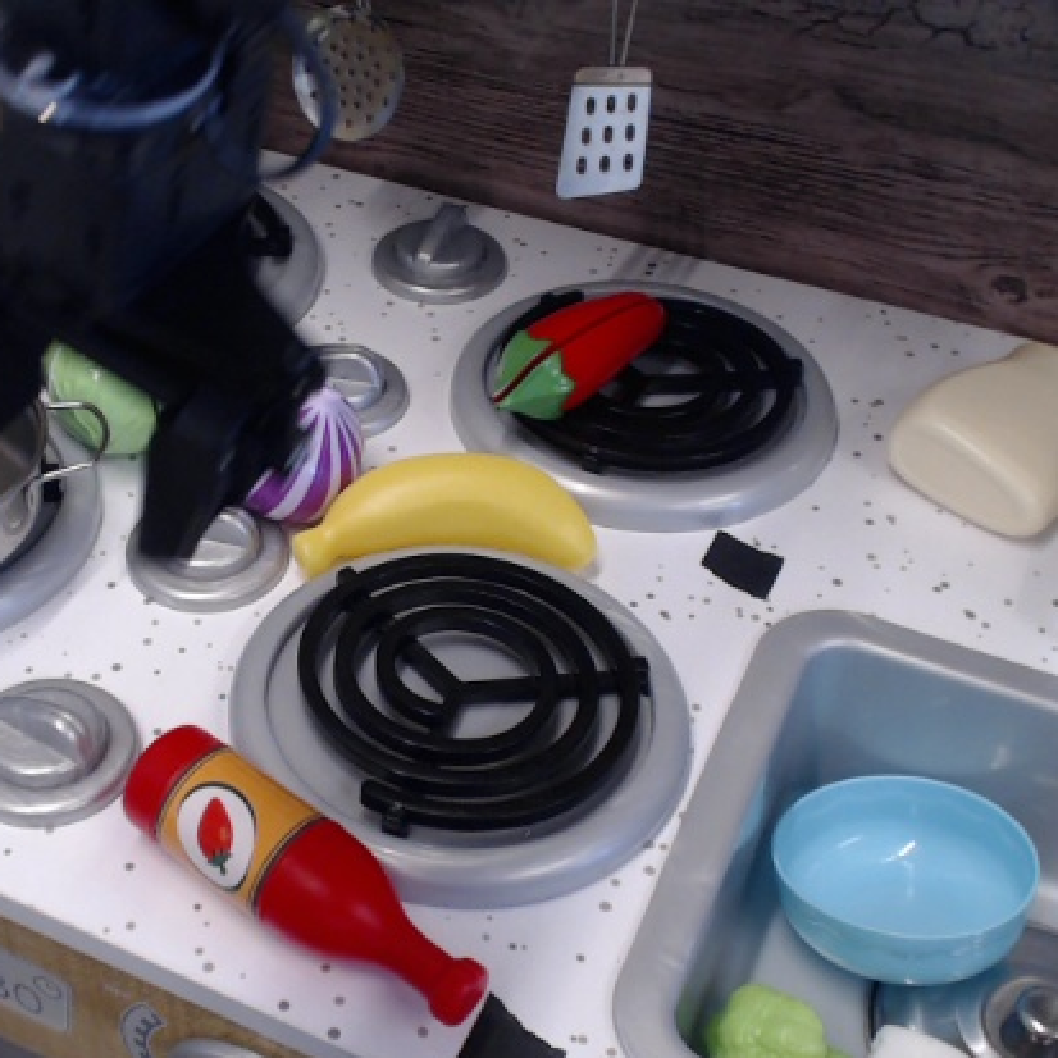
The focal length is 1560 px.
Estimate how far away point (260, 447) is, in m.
0.302
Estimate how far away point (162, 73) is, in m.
0.255
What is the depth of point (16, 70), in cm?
25.2
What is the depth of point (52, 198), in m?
0.278
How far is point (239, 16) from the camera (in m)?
0.249
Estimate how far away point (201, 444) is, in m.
0.296
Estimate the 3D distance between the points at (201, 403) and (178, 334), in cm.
1.6
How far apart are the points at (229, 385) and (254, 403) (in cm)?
0.7
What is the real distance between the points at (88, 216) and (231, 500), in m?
0.084
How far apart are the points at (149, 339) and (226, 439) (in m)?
0.029
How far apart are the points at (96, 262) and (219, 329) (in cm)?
2.5
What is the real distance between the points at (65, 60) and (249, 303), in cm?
5.8
